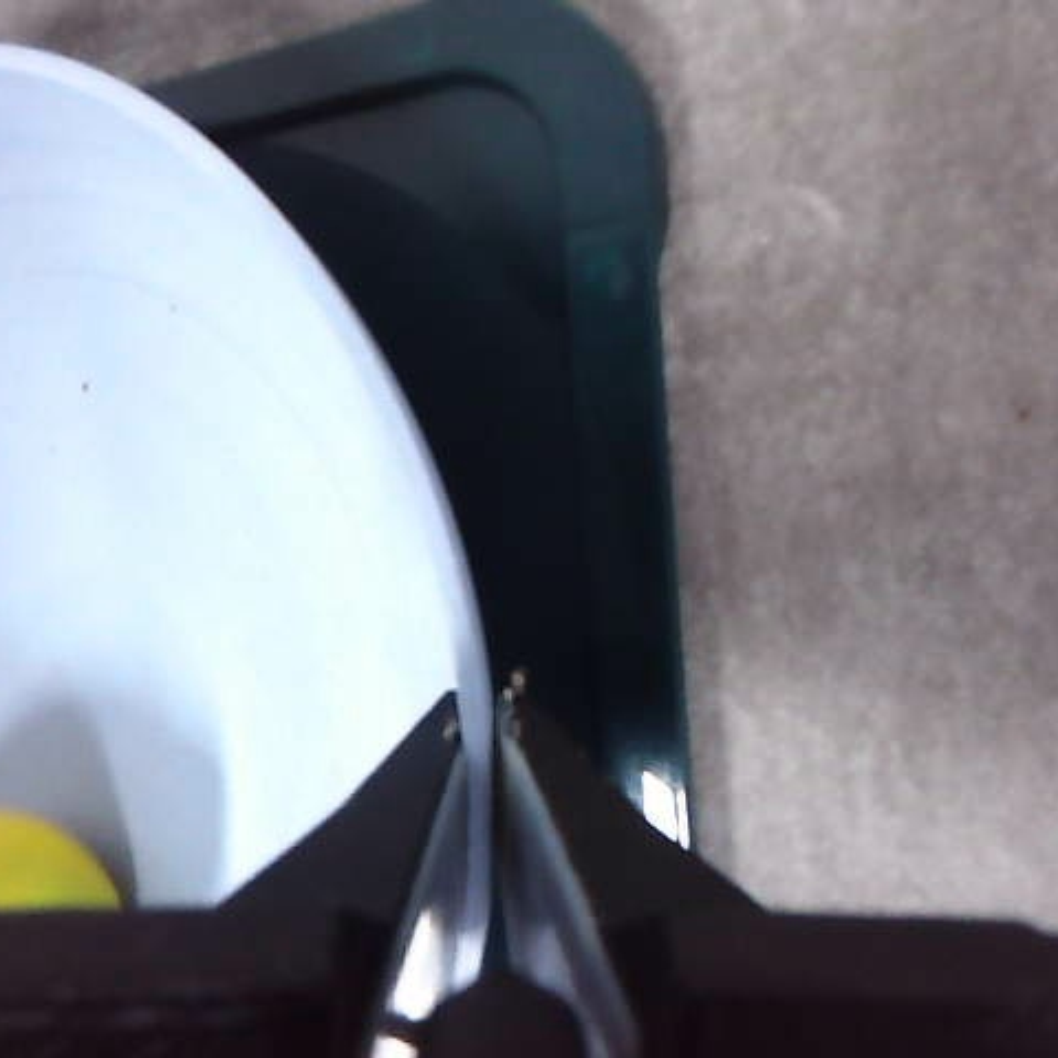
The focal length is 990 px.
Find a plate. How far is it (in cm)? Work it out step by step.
Location: (117, 571)
Opposite edges: (126, 87), (126, 884)
Size in the image = 884 − 87 = 797 px
Actual size ≈ 13.3 cm
Depth = focal length × actual size / size in the image = 990 × 13.3 / 797 = 16.5 cm
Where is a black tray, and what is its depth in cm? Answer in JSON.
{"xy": [459, 153], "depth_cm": 14.3}
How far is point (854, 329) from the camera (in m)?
0.13
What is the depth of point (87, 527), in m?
0.18
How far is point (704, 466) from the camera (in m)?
0.14
